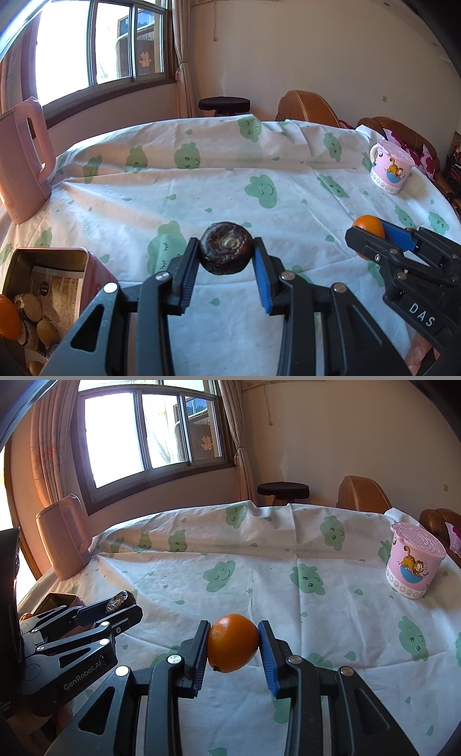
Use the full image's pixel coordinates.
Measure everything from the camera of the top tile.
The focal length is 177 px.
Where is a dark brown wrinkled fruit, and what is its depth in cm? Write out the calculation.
Location: (226, 251)
Endpoints: (199, 248), (253, 249)
Apparent size = sqrt((253 - 199)^2 + (249 - 248)^2) = 54 px
Actual size ≈ 3.5 cm
Depth = focal length * actual size / apparent size = 177 * 3.5 / 54 = 11.5 cm
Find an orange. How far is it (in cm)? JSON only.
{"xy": [368, 224], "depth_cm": 10.8}
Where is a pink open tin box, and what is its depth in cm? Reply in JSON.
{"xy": [92, 269], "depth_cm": 9.9}
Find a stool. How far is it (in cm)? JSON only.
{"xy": [224, 104], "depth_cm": 172.2}
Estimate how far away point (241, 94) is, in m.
2.070
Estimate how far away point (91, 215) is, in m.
0.196
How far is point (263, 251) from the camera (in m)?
0.101
